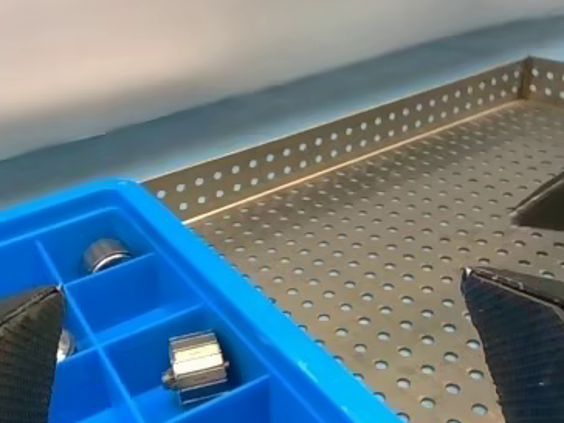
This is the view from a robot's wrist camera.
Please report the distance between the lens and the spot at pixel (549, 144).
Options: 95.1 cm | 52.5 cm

52.5 cm

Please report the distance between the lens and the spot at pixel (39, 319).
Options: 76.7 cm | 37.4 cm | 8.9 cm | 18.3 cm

8.9 cm

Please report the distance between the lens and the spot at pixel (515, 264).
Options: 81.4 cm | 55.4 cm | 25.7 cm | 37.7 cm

37.7 cm

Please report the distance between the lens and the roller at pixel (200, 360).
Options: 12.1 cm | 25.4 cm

25.4 cm

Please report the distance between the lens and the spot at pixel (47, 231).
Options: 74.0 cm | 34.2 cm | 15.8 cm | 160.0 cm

34.2 cm

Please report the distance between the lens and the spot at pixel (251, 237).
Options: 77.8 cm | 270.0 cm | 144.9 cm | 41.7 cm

41.7 cm

